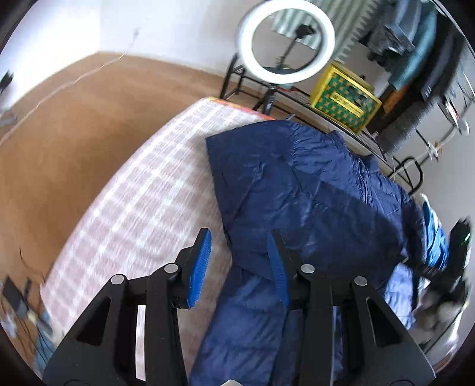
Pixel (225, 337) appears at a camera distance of 15.0cm.
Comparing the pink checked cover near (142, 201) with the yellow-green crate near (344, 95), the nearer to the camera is the pink checked cover.
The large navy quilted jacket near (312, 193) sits 31.7cm from the camera.
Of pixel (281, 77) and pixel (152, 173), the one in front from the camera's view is pixel (152, 173).
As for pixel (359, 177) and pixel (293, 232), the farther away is pixel (359, 177).
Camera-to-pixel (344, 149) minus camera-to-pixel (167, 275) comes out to 39.9cm.
